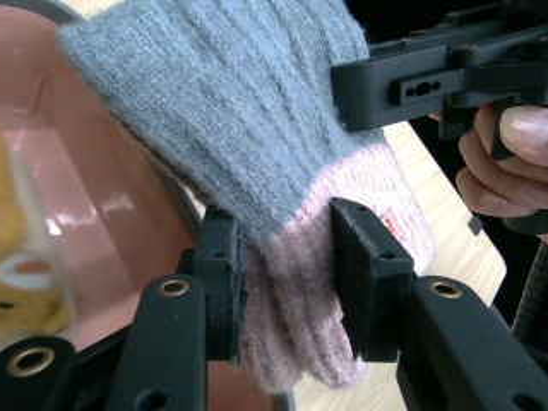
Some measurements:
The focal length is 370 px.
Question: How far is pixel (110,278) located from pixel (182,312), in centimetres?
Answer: Just about 19.4 cm.

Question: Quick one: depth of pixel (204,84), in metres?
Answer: That's 0.106 m.

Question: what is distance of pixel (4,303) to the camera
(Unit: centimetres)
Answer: 15.0 cm, roughly.

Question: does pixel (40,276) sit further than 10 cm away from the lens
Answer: Yes.

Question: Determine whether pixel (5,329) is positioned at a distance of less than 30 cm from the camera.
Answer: Yes.

